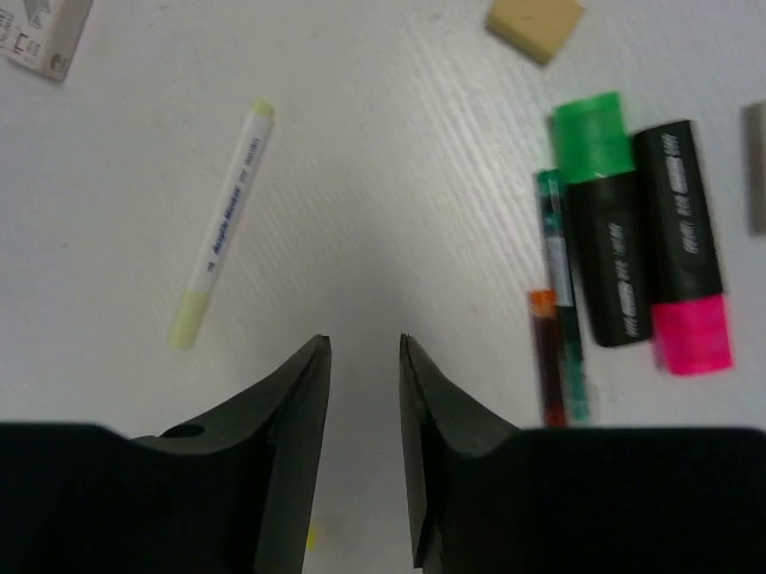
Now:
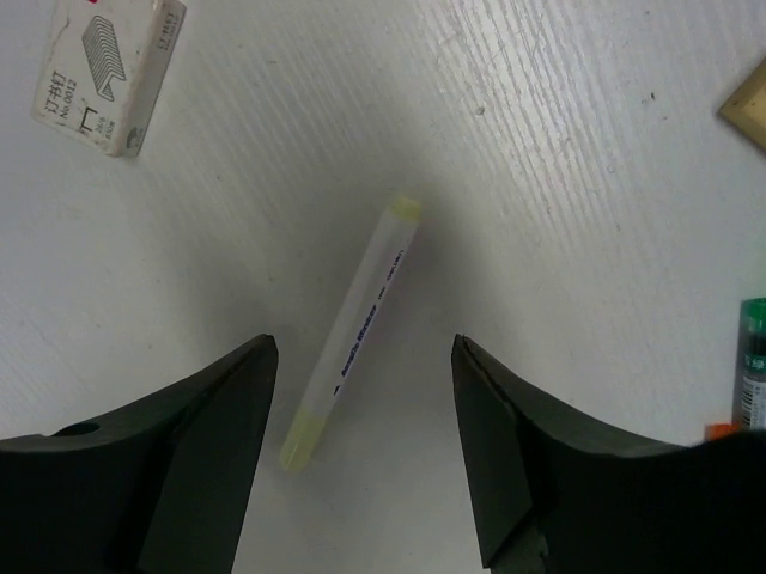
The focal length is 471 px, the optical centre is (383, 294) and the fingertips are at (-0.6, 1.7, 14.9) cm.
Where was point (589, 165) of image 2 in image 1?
[399, 72]
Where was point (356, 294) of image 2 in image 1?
[226, 183]
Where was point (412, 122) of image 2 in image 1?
[266, 47]
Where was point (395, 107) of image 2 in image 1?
[251, 36]
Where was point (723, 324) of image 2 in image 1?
[523, 196]
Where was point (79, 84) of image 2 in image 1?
[16, 16]
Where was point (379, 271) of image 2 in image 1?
[240, 158]
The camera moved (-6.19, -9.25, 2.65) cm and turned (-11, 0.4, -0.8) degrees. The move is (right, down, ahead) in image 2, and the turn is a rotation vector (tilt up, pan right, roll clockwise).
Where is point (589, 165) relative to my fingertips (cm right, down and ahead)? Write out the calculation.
Same point in image 1: (399, 72)
Lens distortion: small
Corrected for the turn = (399, 72) rotated by (11, -0.4, 0.8) degrees = (402, -51)
Disparity in y = -51 - 165 = -216 px
Pixels from centre = -51 - 294 = -345 px
Depth = (focal length · move down - pixels from centre · move ahead) / disparity = (471 · (-9.25) - (-345) · 2.65) / (-216) = (-4356.75 - (-914.25)) / (-216) = -3442.5 / (-216) = 15.9 cm
Right of the camera = (x - centre x) · depth / focal length = (589 - 383) · 15.9 / 471 = 7.0 cm
Down from the camera = (y - centre y) · depth / focal length = (165 - 294) · 15.9 / 471 = -4.4 cm
From the fingertips = (right, down, depth) - fingertips = (7.0, -4.4, 15.9) - (-0.6, 1.7, 14.9) = (7.6, -6.1, 1.0) cm
Would closing now pinch that exact spot? no
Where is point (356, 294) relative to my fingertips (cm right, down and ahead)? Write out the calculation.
Same point in image 1: (226, 183)
Lens distortion: small
Corrected for the turn = (226, 183) rotated by (11, -0.4, 0.8) degrees = (214, 79)
Disparity in y = 79 - 294 = -215 px
Pixels from centre = 79 - 294 = -215 px
Depth = (focal length · move down - pixels from centre · move ahead) / disparity = (471 · (-9.25) - (-215) · 2.65) / (-215) = (-4356.75 - (-569.75)) / (-215) = -3787 / (-215) = 17.6 cm
Right of the camera = (x - centre x) · depth / focal length = (356 - 383) · 17.6 / 471 = -1.0 cm
Down from the camera = (y - centre y) · depth / focal length = (294 - 294) · 17.6 / 471 = 0.0 cm
From the fingertips = (right, down, depth) - fingertips = (-1.0, 0.0, 17.6) - (-0.6, 1.7, 14.9) = (-0.4, -1.7, 2.7) cm
Would closing now pinch that exact spot? no
